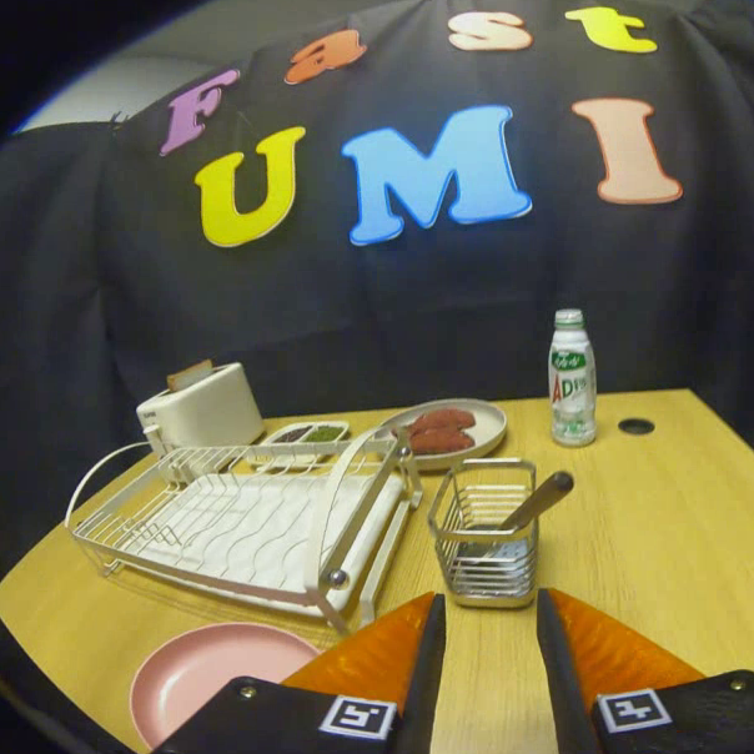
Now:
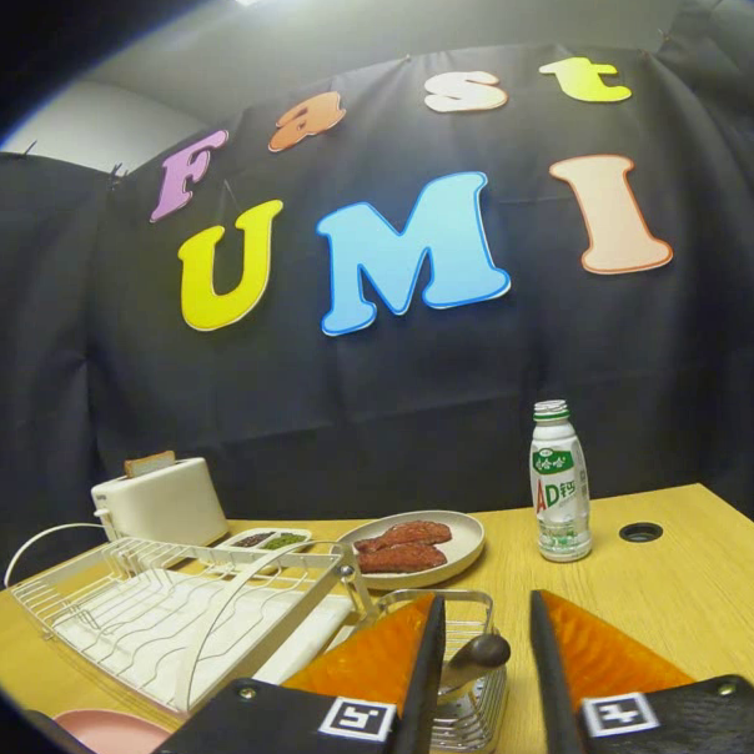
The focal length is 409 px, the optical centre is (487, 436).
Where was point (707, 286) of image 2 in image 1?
[712, 221]
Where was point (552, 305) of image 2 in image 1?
[570, 225]
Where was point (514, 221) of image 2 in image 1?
[537, 150]
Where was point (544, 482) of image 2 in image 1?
[561, 377]
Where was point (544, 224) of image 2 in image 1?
[565, 154]
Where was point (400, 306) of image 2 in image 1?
[426, 220]
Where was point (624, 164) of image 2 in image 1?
[645, 109]
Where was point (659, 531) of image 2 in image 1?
[652, 426]
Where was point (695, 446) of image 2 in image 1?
[690, 356]
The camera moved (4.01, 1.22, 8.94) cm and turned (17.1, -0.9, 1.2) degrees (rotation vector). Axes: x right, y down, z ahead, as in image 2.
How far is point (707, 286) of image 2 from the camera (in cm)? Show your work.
In image 1: (712, 221)
Lens distortion: too large to triangulate
Depth ≈ 56.4 cm
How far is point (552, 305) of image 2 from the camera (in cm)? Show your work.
In image 1: (570, 225)
Lens distortion: too large to triangulate
Depth ≈ 59.1 cm
